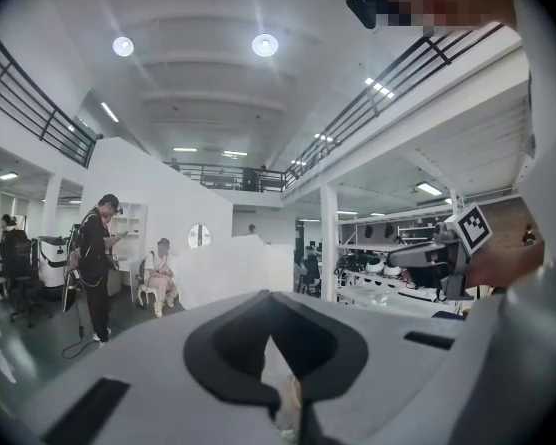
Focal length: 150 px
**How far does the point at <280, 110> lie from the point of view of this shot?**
~5.04 m

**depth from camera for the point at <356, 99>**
~2.14 m

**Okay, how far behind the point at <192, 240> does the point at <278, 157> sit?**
~3.96 m

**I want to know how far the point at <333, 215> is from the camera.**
~2.90 m

